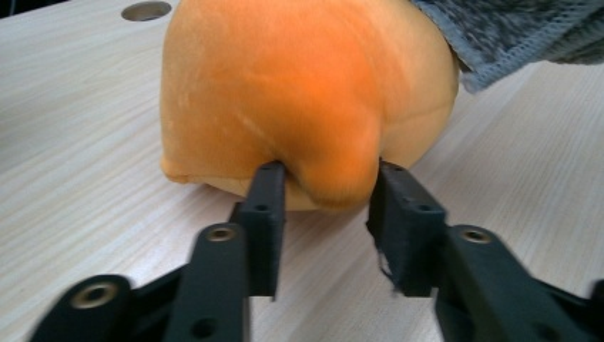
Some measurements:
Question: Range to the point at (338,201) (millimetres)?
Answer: 91

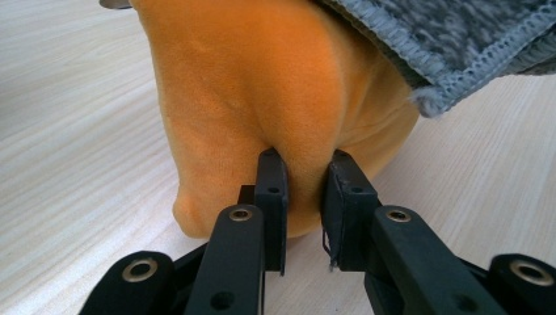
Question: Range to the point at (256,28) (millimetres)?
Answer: 92

